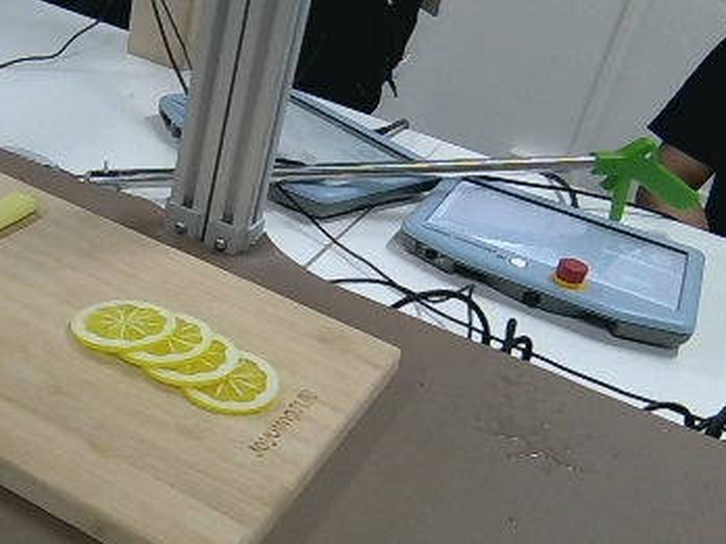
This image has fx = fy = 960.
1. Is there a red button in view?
Yes, on a tablet-like device.
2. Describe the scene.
A wooden board with overlapping lemon slices sits on a brown surface beside an upright metal post. Behind it, two blue-grey tablet-like devices and some black cables lie on a white table, with a metal rod with a green end stretching across. Parts of people in dark clothing are visible in the background.
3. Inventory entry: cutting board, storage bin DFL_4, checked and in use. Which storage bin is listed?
The listed storage bin is DFL_4.
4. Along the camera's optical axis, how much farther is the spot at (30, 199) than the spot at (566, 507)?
103 millimetres
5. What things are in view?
Lemon slices, wooden board, metal post, two tablet-like devices, black cables, metal rod with green end.
